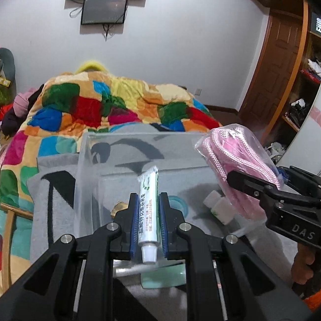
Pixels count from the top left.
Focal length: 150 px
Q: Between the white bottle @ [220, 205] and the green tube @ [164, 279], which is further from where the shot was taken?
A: white bottle
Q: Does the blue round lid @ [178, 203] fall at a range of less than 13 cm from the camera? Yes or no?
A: no
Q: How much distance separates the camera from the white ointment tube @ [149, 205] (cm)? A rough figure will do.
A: 11
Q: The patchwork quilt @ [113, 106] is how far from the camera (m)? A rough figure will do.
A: 0.61
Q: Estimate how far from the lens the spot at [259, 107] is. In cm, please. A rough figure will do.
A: 178
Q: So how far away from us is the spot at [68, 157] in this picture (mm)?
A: 367
